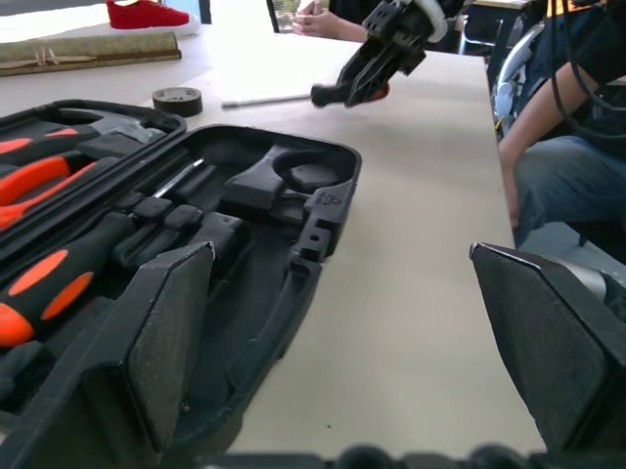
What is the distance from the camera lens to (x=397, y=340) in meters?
0.184

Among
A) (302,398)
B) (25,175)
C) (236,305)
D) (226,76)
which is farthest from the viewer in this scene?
(226,76)

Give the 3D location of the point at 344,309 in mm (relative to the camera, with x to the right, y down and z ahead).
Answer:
(16, 37, 199)

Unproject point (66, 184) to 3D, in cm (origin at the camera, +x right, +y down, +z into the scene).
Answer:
(-15.0, -3.3, 23.4)

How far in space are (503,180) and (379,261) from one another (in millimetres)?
164

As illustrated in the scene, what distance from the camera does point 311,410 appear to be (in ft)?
0.505

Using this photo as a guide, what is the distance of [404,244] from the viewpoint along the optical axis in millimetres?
244

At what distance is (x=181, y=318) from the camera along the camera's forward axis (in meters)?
0.077

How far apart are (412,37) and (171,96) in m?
0.256

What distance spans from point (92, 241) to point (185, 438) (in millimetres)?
122

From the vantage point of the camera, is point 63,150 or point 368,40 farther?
point 368,40

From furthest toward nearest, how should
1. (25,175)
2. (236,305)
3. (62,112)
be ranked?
1. (62,112)
2. (25,175)
3. (236,305)

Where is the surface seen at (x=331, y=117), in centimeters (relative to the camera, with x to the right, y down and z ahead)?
(1.8, -12.5, 40.5)

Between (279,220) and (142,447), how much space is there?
0.603ft

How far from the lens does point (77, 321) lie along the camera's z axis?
0.559ft

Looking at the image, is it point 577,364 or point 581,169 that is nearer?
point 577,364

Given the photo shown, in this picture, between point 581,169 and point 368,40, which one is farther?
point 581,169

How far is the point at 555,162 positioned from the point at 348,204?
0.765 m

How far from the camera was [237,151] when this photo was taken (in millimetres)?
316

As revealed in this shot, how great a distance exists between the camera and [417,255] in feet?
0.776

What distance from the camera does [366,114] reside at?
0.418 meters

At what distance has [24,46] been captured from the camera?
0.498 metres

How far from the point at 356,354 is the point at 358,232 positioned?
0.095m
